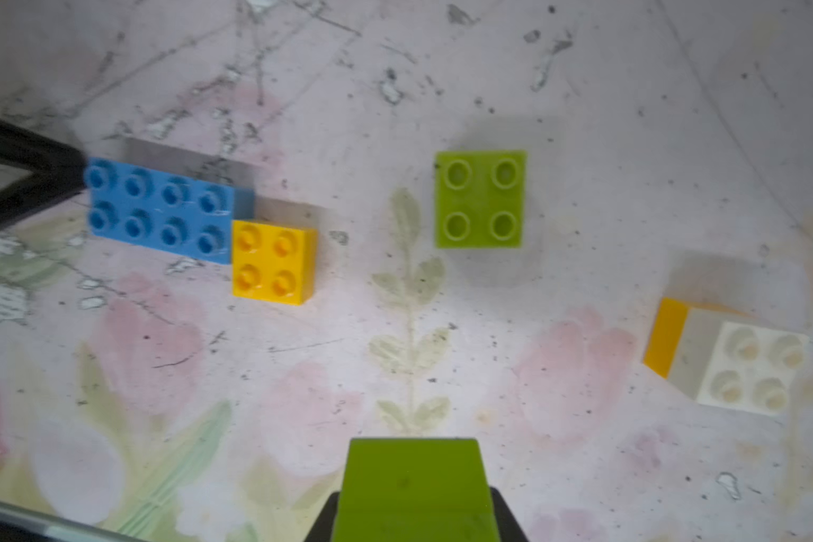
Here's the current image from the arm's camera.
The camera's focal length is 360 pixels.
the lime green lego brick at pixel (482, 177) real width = 1.2 inches
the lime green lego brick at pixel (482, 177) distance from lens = 4.8 inches
